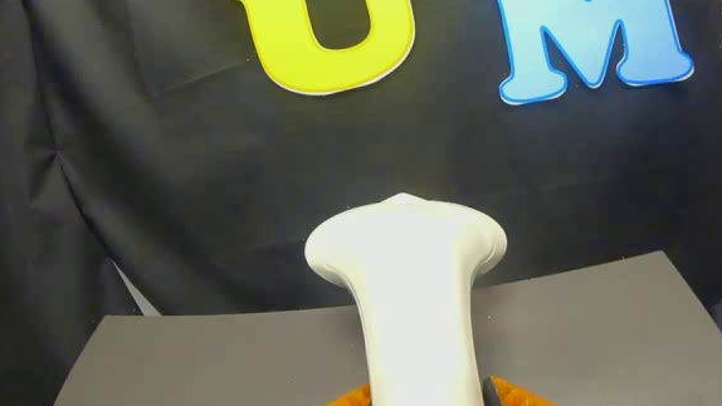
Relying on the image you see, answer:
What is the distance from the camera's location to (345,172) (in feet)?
2.311

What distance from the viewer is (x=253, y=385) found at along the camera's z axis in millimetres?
263

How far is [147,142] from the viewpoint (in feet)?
2.209

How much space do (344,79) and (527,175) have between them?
1.204 ft

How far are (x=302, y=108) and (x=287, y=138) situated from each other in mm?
63

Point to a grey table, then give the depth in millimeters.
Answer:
(188, 370), 290 millimeters

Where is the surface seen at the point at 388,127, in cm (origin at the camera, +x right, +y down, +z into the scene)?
(4.2, -14.2, 66.7)

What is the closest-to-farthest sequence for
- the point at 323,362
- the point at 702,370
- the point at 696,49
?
the point at 702,370 < the point at 323,362 < the point at 696,49

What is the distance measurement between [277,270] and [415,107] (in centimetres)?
43.8

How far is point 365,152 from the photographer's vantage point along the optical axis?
68.7 cm

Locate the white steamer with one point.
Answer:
[415,333]

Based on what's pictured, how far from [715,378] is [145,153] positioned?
830 mm

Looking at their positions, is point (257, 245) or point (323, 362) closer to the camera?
point (323, 362)

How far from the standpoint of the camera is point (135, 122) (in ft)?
2.147

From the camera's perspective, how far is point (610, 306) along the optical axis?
0.772 feet

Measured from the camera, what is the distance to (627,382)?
7.07 inches

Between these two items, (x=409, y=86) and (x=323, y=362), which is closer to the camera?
(x=323, y=362)

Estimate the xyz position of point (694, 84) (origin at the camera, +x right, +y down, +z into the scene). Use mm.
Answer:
(595, -260, 541)

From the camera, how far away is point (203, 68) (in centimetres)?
62.7
